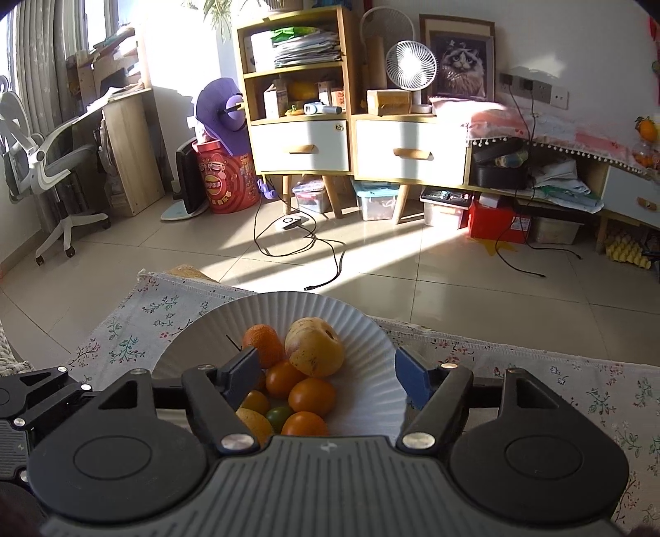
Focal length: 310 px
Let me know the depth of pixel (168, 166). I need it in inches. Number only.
61.9

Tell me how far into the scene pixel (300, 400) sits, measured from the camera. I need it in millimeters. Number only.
215

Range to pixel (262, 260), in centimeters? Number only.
100.5

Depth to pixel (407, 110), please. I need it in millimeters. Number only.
859

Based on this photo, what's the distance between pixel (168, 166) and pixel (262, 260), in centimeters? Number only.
111.2

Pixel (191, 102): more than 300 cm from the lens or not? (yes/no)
no

